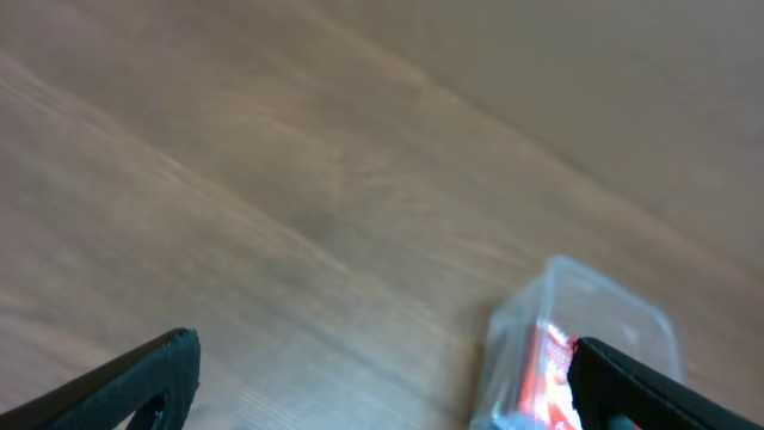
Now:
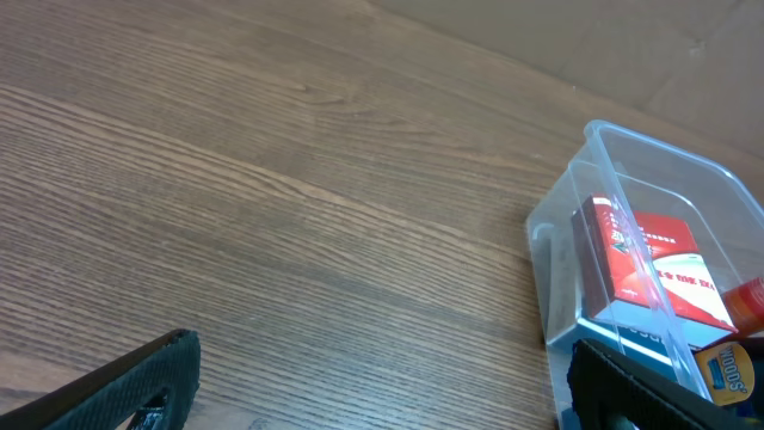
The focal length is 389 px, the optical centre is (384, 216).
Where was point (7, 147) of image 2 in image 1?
[118, 187]
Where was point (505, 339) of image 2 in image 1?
[438, 411]
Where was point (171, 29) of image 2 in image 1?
[248, 88]
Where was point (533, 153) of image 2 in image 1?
[524, 247]
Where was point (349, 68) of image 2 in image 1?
[384, 141]
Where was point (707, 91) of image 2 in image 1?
[719, 213]
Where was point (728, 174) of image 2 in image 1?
[662, 325]
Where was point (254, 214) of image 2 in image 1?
[275, 269]
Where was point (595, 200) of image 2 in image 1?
[538, 322]
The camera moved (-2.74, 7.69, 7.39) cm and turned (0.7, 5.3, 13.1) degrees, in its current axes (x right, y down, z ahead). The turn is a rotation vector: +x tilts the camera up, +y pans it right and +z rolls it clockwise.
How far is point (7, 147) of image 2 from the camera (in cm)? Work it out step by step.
In image 1: (118, 187)
Lens distortion: small
Without the rotation = (118, 187) rotated by (-0.7, -5.3, -13.1) degrees = (63, 260)
Disparity in y = 260 − 147 = 113 px
Pixels from centre = 260 − 216 = 44 px
Depth = (focal length × move down − pixels from centre × move ahead) / disparity = (389 × 7.69 − 44 × 7.39) / 113 = (2991.41 − 325.16) / 113 = 2666.25 / 113 = 23.6 cm
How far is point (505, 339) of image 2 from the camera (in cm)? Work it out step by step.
In image 1: (438, 411)
Lens distortion: small
Without the rotation = (438, 411) rotated by (-0.7, -5.3, -13.1) degrees = (445, 401)
Disparity in y = 401 − 339 = 62 px
Pixels from centre = 401 − 216 = 185 px
Depth = (focal length × move down − pixels from centre × move ahead) / disparity = (389 × 7.69 − 185 × 7.39) / 62 = (2991.41 − 1367.15) / 62 = 1624.26 / 62 = 26.2 cm
